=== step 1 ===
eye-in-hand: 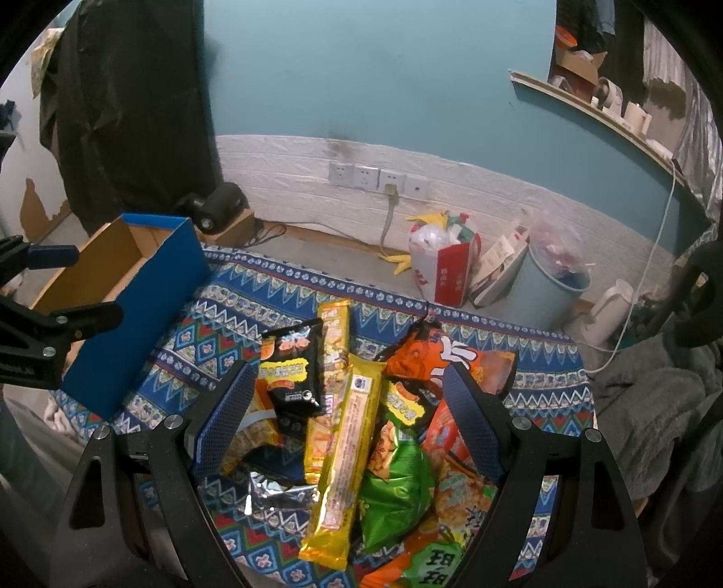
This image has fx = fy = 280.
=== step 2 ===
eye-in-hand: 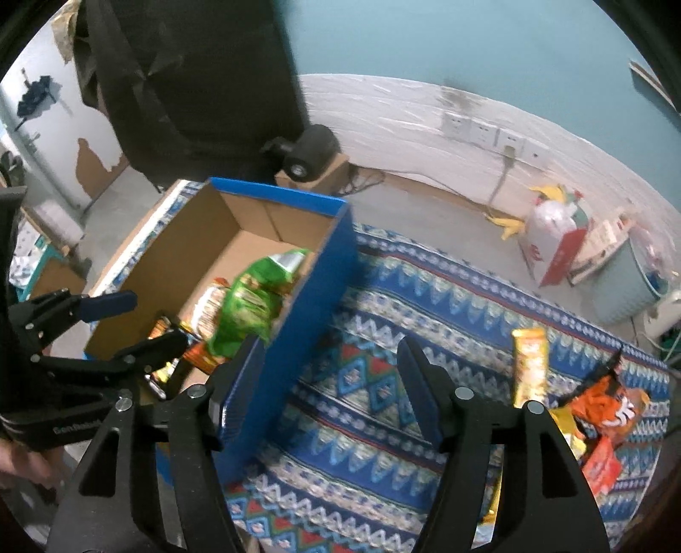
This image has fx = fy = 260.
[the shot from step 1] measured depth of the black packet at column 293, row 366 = 0.299 meters
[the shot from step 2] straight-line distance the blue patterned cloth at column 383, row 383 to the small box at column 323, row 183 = 0.754 meters
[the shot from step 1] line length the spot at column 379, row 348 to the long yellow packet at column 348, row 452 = 0.166 meters
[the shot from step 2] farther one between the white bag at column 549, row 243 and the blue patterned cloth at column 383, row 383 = the white bag
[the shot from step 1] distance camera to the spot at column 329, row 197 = 0.966 meters
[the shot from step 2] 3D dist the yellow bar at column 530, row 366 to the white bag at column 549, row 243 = 0.481 meters
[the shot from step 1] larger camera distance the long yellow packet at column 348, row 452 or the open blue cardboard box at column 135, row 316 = the open blue cardboard box
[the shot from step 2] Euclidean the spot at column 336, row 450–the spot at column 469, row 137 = 0.820 meters
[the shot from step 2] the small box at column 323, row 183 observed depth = 0.868 meters
